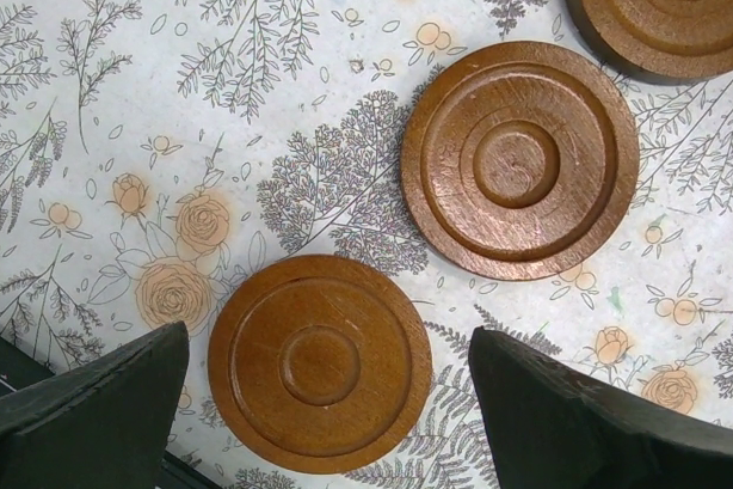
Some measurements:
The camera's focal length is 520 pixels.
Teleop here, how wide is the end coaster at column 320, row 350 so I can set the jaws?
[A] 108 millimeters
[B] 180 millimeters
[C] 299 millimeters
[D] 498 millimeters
A
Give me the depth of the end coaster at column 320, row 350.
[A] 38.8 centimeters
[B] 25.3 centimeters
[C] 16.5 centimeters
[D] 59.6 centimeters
B
